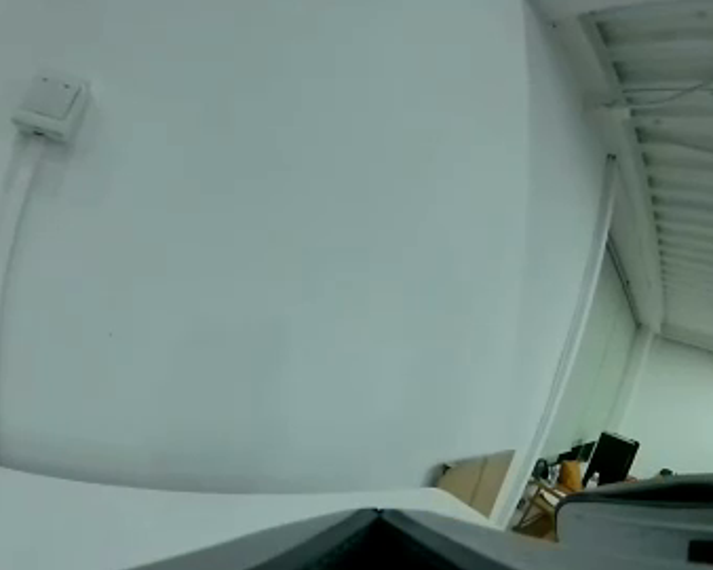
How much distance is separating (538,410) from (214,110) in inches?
61.94

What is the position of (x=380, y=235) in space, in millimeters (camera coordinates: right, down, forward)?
(47, -99, 639)

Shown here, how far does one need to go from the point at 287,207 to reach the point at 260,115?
15.5 centimetres

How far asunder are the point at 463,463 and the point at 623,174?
1.78 meters

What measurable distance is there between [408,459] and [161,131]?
88.1 centimetres

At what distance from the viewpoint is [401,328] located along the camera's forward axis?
2.287 feet

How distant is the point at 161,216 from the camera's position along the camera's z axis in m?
0.42

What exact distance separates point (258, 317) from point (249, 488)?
13.09 inches

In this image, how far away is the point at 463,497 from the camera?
0.91 m

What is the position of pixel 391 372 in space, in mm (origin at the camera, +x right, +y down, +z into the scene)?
(79, 197, 694)

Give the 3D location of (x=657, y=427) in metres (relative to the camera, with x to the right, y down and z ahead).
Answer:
(3.922, 1.651, 2.860)

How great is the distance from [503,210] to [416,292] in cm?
40.2

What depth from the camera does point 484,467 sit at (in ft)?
3.21

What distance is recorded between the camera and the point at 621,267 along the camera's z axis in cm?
220.3

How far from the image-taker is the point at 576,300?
1.34m

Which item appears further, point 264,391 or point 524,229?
point 524,229

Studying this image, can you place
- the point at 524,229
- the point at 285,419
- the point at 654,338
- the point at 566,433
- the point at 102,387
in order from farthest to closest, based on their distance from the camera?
the point at 654,338
the point at 566,433
the point at 524,229
the point at 285,419
the point at 102,387

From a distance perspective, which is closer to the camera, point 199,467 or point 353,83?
point 199,467

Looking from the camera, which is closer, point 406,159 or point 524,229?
point 406,159

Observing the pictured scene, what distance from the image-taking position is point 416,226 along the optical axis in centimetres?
69.0

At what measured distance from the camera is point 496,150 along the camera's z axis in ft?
2.71

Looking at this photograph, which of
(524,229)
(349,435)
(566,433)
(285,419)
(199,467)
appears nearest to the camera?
(199,467)

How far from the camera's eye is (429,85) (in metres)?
0.67
